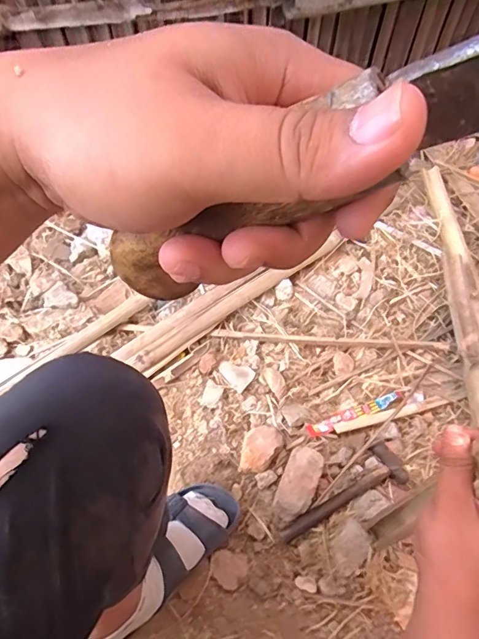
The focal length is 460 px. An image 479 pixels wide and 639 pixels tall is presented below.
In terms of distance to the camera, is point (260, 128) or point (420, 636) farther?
point (420, 636)

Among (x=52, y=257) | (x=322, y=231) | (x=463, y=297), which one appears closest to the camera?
(x=322, y=231)

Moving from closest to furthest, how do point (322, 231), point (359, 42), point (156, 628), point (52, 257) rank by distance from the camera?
1. point (322, 231)
2. point (156, 628)
3. point (52, 257)
4. point (359, 42)

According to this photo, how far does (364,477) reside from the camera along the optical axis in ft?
2.440

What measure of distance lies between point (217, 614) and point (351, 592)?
0.654ft

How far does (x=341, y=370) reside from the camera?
85.7 centimetres

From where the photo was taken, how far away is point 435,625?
0.304m

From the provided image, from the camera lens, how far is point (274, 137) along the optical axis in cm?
11.1

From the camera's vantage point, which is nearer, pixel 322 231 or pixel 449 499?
pixel 322 231

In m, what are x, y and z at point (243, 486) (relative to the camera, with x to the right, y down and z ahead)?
(0.007, 0.279, 0.767)

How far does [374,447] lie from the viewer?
2.546 feet

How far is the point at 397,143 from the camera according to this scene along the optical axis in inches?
4.00

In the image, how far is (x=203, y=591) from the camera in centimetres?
68.7

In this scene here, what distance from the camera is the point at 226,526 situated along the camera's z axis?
0.705 m

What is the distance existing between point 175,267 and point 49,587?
315mm

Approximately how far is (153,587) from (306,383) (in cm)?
41.6

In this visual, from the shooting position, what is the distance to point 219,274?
16.1 centimetres

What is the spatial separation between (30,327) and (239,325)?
398 millimetres

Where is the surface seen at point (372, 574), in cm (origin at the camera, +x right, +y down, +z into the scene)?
(19.1, 36.7, 66.2)

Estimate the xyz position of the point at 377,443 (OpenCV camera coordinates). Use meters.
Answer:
(0.234, 0.209, 0.777)

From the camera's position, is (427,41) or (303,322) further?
(427,41)

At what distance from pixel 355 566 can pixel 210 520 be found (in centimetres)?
22.4

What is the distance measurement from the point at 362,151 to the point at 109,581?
1.401 feet
